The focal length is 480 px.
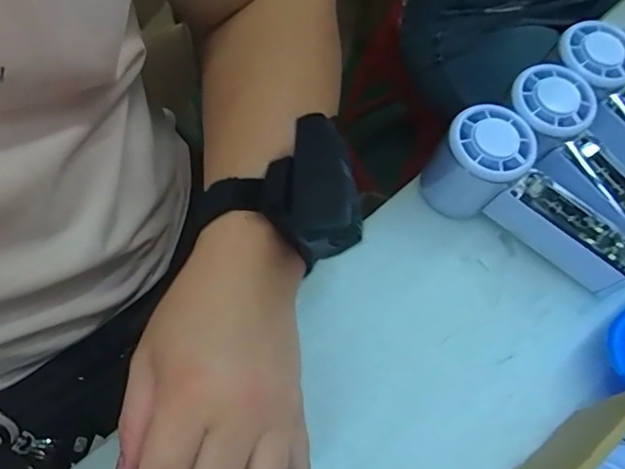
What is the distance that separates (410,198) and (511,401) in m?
0.162

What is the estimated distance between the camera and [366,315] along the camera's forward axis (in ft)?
1.110

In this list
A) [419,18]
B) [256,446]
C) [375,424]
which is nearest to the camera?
[256,446]

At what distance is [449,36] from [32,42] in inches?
26.78

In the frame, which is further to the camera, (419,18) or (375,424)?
(419,18)

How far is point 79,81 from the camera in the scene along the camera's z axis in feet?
0.792

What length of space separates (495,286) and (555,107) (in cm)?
12.4

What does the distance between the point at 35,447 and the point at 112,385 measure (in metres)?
0.083

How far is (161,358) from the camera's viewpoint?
0.673ft

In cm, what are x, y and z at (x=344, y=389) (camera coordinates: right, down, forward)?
(2.0, 10.2, 30.6)

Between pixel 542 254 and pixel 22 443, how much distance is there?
42.1 cm

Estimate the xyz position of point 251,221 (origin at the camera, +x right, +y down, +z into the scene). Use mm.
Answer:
(-32, -4, 250)

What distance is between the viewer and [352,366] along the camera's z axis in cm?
31.5

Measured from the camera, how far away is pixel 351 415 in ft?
0.982

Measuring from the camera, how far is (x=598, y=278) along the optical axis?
348mm

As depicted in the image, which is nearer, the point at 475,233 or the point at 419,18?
the point at 475,233

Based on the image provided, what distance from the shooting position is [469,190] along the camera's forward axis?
0.356 meters

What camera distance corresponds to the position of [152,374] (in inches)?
8.35

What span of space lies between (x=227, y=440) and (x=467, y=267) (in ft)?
0.770

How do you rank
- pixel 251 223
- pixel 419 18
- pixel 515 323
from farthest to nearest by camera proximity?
pixel 419 18
pixel 515 323
pixel 251 223

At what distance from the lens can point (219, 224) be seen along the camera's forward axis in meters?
0.256

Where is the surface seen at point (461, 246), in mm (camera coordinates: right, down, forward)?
(106, 13, 370)
